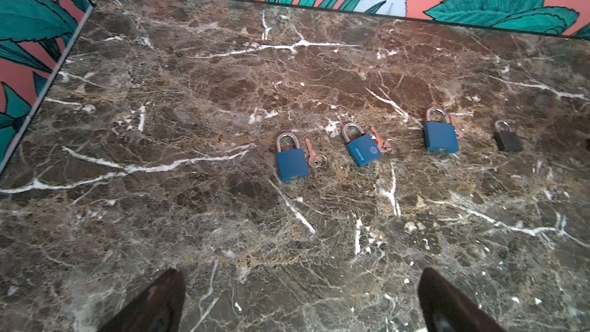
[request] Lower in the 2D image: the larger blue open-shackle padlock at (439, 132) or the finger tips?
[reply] The finger tips
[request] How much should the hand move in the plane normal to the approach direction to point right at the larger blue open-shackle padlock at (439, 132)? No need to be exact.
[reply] Right by 8 in and down by 2 in
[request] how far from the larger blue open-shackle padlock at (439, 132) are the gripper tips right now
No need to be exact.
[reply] Approximately 13 in
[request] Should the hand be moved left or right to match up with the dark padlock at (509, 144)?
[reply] Right
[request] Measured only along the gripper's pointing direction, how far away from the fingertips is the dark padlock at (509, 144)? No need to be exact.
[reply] Approximately 10 in
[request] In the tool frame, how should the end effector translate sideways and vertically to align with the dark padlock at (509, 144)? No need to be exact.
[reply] Right by 13 in and down by 3 in
